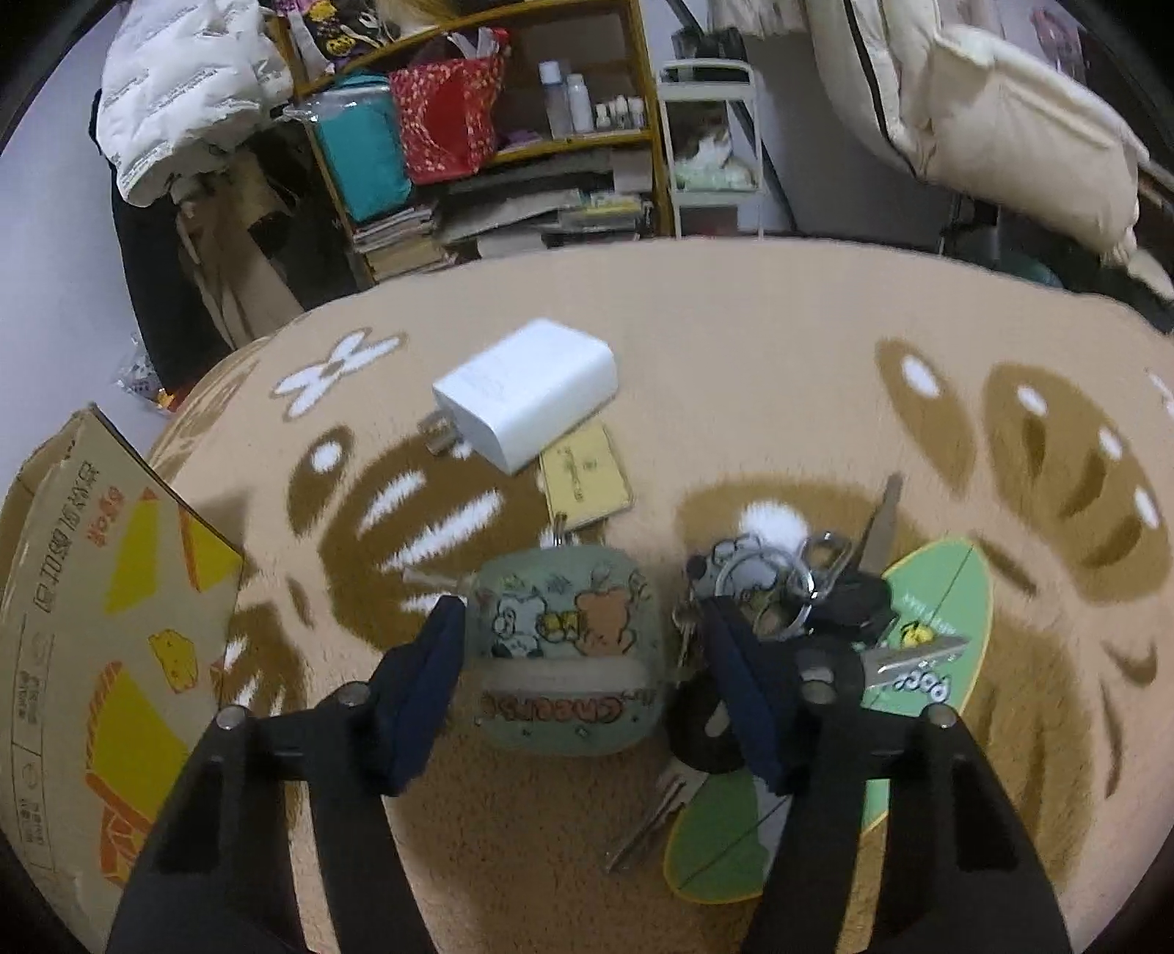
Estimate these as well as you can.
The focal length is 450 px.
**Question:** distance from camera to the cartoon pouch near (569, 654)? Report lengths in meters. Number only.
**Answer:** 0.104

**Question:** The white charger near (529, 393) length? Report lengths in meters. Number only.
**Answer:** 0.084

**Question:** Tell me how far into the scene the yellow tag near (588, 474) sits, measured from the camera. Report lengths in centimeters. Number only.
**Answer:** 16.9

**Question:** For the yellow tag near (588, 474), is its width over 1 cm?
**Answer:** Yep

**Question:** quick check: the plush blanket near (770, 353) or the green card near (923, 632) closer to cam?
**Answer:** green card

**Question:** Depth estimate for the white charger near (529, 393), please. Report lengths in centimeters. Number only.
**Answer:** 16.7

